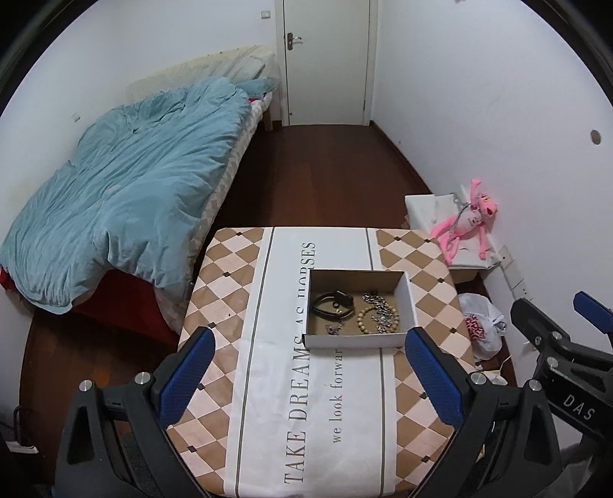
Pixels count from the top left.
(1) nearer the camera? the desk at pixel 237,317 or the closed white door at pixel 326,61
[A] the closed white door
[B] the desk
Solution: [B] the desk
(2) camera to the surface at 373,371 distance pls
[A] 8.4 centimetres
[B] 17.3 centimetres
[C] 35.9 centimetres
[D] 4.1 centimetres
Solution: [C] 35.9 centimetres
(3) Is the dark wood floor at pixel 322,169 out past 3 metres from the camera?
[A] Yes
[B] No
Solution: [B] No
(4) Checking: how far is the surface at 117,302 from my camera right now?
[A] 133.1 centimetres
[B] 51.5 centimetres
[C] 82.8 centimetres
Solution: [B] 51.5 centimetres
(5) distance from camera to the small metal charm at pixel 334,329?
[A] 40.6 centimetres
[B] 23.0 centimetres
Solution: [A] 40.6 centimetres
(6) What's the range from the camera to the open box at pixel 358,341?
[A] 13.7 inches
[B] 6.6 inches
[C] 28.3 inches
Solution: [A] 13.7 inches
